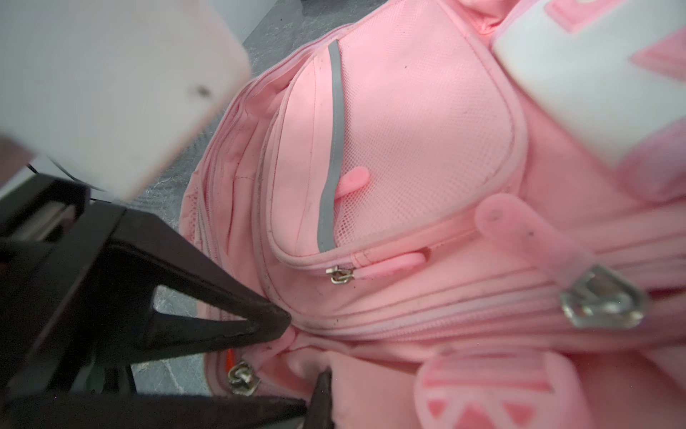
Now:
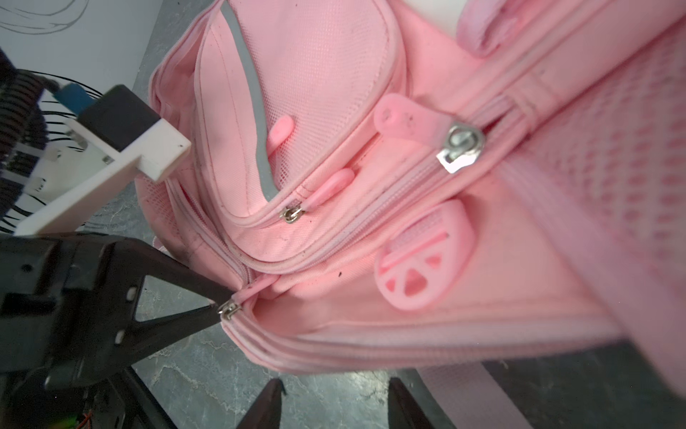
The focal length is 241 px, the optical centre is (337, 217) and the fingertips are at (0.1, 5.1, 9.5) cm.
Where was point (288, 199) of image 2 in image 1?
[343, 259]
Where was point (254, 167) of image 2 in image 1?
[316, 207]
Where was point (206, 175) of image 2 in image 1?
[264, 192]
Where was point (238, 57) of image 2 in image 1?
[331, 93]
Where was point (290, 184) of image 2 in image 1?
[350, 245]
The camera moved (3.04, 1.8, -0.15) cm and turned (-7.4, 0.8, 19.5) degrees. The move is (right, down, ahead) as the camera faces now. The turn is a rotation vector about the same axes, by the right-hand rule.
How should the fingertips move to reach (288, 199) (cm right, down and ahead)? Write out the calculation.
Match in image 1: (343, 259)
Lens distortion: small
Corrected for the turn = (343, 259) rotated by (7.4, -0.8, -19.5) degrees = (348, 224)
Parallax in x = 348 - 288 = 60 px
Pixels from centre = 348 - 337 = 11 px
Depth = (focal length * move right - pixels from centre * move ahead) / parallax = (241 * 3.04 - 11 * (-0.15)) / 60 = (732.64 - (-1.65)) / 60 = 734.29 / 60 = 12.2 cm
Right of the camera = (x - centre x) * depth / focal length = (288 - 337) * 12.2 / 241 = -2.5 cm
Down from the camera = (y - centre y) * depth / focal length = (199 - 217) * 12.2 / 241 = -0.9 cm
Offset = (right, down, depth) - fingertips = (-2.5, -0.9, 12.2) - (0.1, 5.1, 9.5) = (-2.6, -6.0, 2.7) cm
Would closing now pinch that exact spot? no
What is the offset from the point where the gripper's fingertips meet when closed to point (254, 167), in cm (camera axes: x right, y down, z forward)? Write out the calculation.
Match in image 1: (316, 207)
Lens distortion: small
Corrected for the turn = (316, 207) rotated by (7.4, -0.8, -19.5) degrees = (305, 184)
Parallax in x = 305 - 254 = 51 px
Pixels from centre = 305 - 337 = -32 px
Depth = (focal length * move right - pixels from centre * move ahead) / parallax = (241 * 3.04 - (-32) * (-0.15)) / 51 = (732.64 - 4.8) / 51 = 727.84 / 51 = 14.3 cm
Right of the camera: about -4.9 cm
Down from the camera: about -2.8 cm
Offset = (right, down, depth) - fingertips = (-4.9, -2.8, 14.3) - (0.1, 5.1, 9.5) = (-5.0, -7.9, 4.8) cm
Would closing now pinch that exact spot? no
